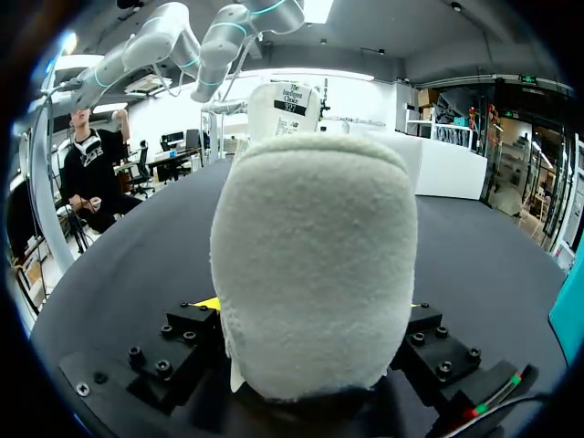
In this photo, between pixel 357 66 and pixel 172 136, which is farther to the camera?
pixel 172 136

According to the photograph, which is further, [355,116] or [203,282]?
[355,116]

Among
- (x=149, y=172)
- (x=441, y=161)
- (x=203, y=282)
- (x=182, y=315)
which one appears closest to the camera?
(x=182, y=315)

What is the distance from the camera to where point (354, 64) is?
3327 millimetres

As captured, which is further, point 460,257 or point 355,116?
point 355,116

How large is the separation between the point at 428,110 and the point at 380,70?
5.177 feet

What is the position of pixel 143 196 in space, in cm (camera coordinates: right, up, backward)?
(-309.3, 53.4, -266.8)

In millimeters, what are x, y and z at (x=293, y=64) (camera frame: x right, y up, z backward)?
(-290, 3780, -3350)

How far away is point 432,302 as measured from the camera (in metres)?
0.14

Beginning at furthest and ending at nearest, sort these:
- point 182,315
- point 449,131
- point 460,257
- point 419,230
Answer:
point 449,131 → point 419,230 → point 460,257 → point 182,315

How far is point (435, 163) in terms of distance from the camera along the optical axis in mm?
368

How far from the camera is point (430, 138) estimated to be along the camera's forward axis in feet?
11.15

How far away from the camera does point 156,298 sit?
129mm

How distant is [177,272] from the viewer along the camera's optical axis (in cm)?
16.5

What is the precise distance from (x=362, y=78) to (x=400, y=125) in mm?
1525

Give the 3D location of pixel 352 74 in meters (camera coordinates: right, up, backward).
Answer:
(1.142, 3.649, -3.504)

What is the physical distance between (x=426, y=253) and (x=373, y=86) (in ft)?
16.68

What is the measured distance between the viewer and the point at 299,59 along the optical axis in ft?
10.78

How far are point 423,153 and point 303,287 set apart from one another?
1.474 feet

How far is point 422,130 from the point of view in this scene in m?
3.61

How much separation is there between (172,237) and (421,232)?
36.4 centimetres

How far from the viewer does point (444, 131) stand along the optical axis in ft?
8.61

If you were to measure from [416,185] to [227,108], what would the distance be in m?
1.80
